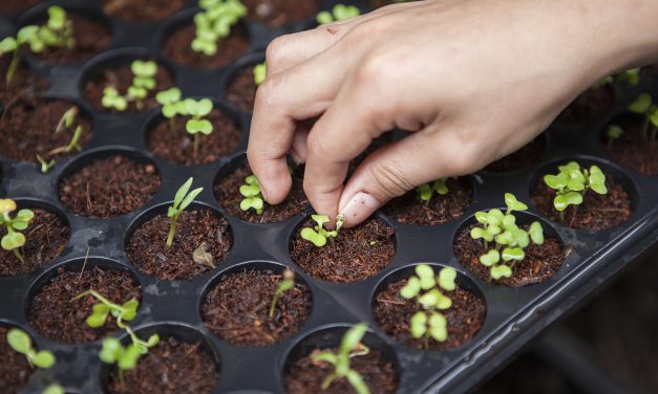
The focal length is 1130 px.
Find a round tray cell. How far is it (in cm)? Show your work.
Location: (76, 312)
Edges: (29, 321), (134, 274)
Apparent size = √((134 − 29)² + (321 − 274)²) = 115 px
True size ≈ 4.2 cm
Depth = focal length × true size / apparent size = 1130 × 4.2 / 115 = 41.3 cm
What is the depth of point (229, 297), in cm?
41.3
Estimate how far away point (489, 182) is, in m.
0.443
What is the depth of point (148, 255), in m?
0.426
